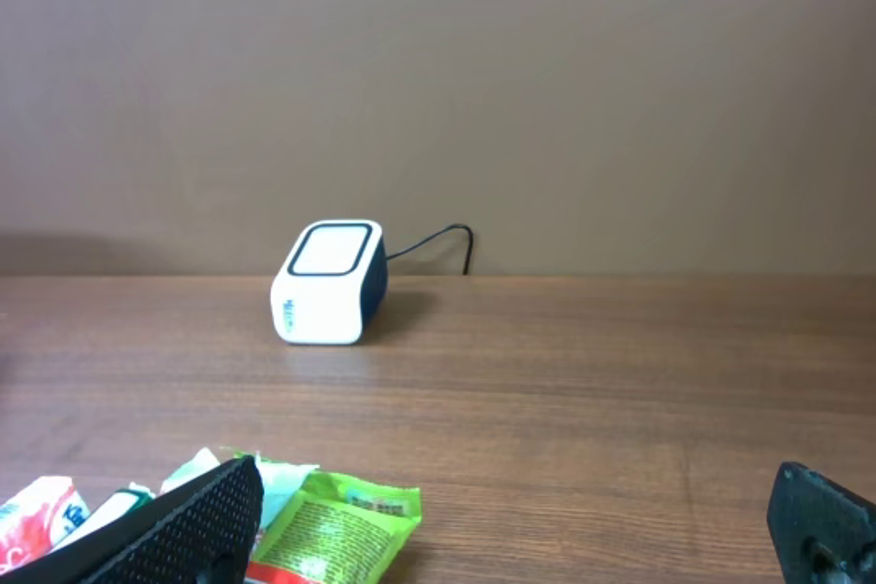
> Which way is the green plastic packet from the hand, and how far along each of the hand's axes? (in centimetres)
Left 8.7 cm; down 14.8 cm; forward 12.2 cm.
